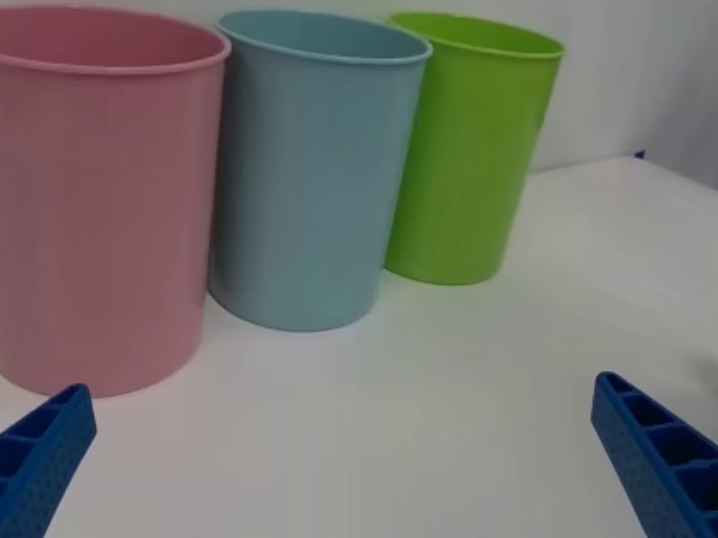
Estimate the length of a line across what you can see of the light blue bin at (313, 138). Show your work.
Actual size ≈ 26.7 cm
Edge pixels: (314, 328), (325, 14)
Apparent size = √((325 − 314)² + (328 − 14)²) = 314 px
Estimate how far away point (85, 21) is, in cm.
47.3
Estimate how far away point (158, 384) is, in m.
0.458
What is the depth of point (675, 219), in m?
0.846
